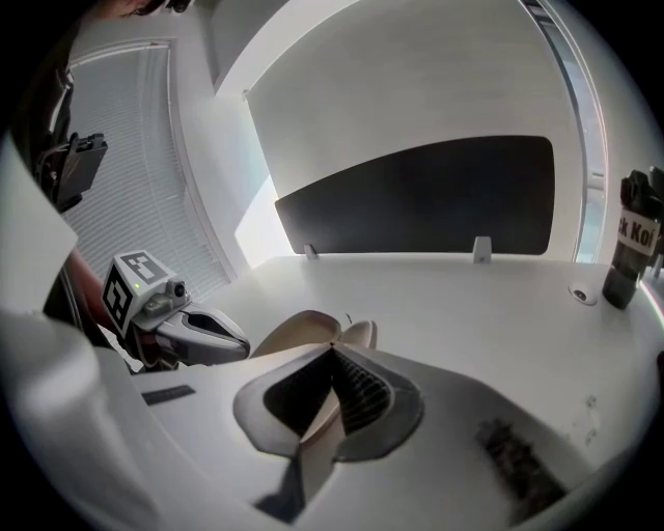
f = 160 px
Would you say the case at <301, 333> lies more than 10 centimeters from where the camera is? -> Yes
Does the spot at pixel <436, 189> or the spot at pixel <390, 194> sit farther from the camera? Reply in plain English. -> Looks like the spot at pixel <390, 194>.
I'd like the distance from the camera to the spot at pixel <472, 197>. (in cm) Reply in plain English. -> The camera is 23.3 centimeters from the spot at pixel <472, 197>.
Estimate the distance that separates the spot at pixel <390, 194> and the case at <301, 333>. (in cm) Reply in plain English. -> My estimate is 33.8 centimeters.
Which is nearer to us in this shot, the spot at pixel <405, 172> or the spot at pixel <284, 257>? Reply in plain English. -> I'd say the spot at pixel <405, 172>.
What depth would a depth sensor at the camera report for the spot at pixel <347, 253>, in cm? Reply in plain English. -> I'd estimate 53.1 centimeters.
